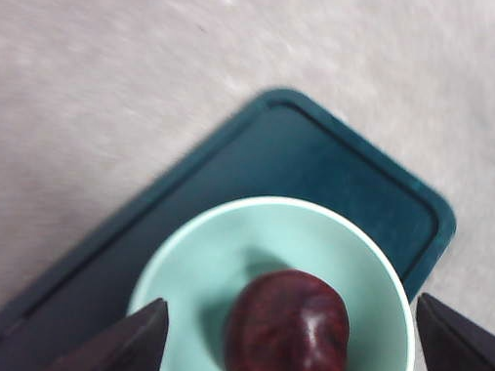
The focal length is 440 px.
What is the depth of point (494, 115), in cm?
34.9
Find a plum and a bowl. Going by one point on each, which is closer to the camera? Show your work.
Plum: pixel (287, 352), depth: about 18.9 cm
Bowl: pixel (366, 289), depth: about 22.3 cm
Depths: 18.9 < 22.3
Answer: plum
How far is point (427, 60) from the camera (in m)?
0.365
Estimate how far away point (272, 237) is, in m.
0.242
